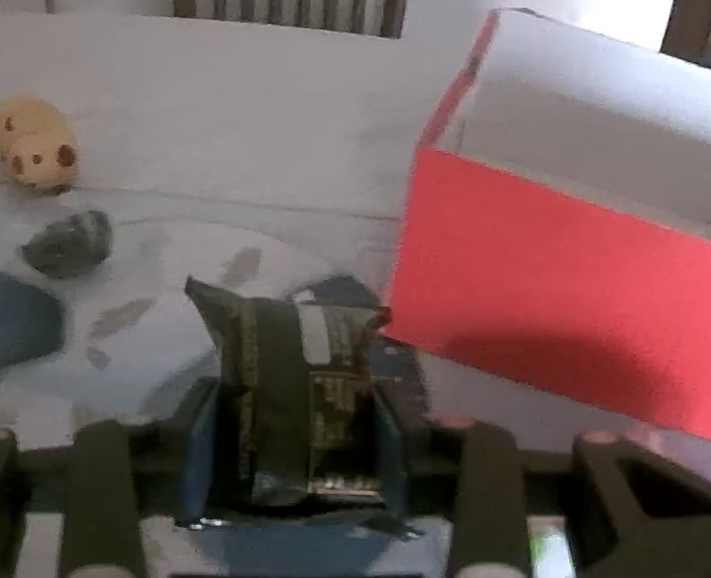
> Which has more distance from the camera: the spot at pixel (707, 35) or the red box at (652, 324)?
spot at pixel (707, 35)
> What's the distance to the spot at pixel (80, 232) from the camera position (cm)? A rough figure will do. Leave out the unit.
31
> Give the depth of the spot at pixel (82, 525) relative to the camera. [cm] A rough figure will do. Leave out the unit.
7
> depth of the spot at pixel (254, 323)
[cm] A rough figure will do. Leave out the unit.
14
